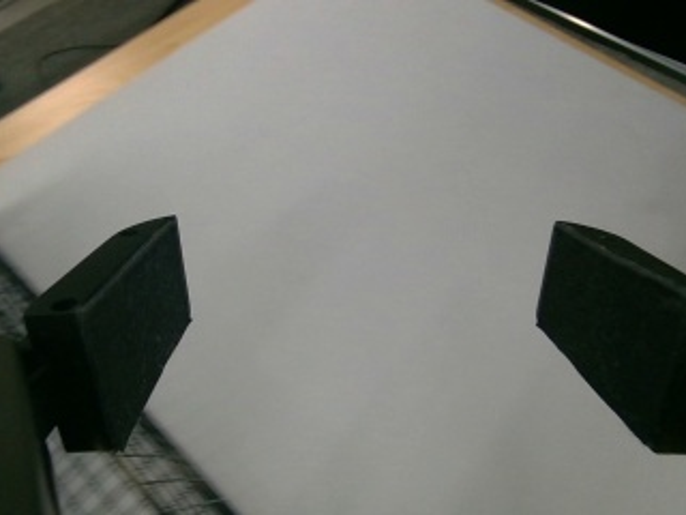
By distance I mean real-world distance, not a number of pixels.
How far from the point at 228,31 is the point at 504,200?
274mm

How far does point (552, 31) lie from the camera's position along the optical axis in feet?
1.400

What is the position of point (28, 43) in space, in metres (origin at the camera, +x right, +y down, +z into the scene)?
(-0.833, -0.566, 1.206)

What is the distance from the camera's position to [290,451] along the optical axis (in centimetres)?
25.3

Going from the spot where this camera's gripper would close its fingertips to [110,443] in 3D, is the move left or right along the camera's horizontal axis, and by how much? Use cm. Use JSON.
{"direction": "left", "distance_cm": 4.4}

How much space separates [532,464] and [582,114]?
27.4 centimetres

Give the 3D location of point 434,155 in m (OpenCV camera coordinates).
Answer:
(0.068, -0.076, 0.350)

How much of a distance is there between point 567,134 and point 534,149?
3.4 centimetres

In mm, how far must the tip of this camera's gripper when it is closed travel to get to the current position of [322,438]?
176

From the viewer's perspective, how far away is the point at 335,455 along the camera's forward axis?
0.253 meters

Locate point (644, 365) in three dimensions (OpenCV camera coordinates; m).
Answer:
(0.048, 0.017, 0.075)

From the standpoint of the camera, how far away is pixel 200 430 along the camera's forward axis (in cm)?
25.5

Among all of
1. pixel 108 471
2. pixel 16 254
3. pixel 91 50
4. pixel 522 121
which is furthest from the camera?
pixel 91 50

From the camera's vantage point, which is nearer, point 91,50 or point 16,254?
point 16,254

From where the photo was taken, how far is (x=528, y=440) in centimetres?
26.1

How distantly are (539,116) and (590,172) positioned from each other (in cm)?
6.1

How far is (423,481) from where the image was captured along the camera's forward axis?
249mm

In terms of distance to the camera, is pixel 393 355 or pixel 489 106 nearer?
pixel 393 355

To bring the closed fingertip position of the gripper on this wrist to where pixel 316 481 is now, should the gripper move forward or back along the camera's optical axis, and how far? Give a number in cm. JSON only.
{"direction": "forward", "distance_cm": 13.5}

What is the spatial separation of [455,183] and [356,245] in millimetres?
89

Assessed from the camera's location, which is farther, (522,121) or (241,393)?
(522,121)

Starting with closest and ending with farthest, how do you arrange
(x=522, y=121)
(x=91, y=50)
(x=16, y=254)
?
(x=16, y=254) < (x=522, y=121) < (x=91, y=50)

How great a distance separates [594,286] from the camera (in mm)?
86

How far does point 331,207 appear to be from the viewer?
32.5 cm

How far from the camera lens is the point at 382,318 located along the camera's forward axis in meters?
0.290

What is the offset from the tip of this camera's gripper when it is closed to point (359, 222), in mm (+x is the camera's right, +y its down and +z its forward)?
(4, -26, 208)

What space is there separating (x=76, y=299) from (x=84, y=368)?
0.40 inches
